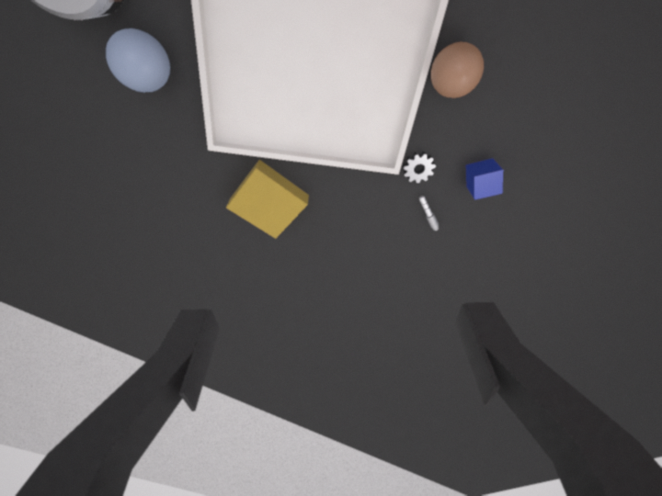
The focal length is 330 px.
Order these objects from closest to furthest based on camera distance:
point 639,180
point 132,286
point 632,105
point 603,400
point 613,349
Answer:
point 632,105 < point 639,180 < point 132,286 < point 613,349 < point 603,400

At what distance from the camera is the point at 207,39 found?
0.947ft

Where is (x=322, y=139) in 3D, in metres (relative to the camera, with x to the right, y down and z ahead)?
(-0.009, -0.115, 0.344)

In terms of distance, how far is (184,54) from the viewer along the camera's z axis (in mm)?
299

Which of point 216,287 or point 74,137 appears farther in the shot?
point 216,287

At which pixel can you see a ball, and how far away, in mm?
(457, 70), 268 mm

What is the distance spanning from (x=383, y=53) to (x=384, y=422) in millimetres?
770

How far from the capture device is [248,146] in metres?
0.348

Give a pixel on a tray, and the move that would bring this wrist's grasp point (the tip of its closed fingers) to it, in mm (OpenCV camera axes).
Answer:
(314,77), offset (-17, -183, 196)

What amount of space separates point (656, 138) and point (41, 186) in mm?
686

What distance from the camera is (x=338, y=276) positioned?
476mm

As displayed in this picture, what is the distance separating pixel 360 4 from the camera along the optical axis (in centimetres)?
27.2

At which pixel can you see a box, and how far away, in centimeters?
(268, 199), 36.9 centimeters

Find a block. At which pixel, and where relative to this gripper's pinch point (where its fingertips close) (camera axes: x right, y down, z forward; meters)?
(484, 178), offset (0.159, -0.096, 0.232)

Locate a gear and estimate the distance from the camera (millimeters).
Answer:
[416,161], 352 millimeters

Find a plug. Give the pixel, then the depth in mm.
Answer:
(429, 214), 396 mm

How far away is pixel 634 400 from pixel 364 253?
2.406ft

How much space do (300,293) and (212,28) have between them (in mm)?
343

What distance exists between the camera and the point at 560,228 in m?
0.417

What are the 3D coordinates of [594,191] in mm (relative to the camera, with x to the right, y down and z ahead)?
(309, -66, 383)

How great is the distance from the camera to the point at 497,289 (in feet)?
1.607

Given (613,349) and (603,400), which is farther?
(603,400)

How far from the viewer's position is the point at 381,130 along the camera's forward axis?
338 millimetres
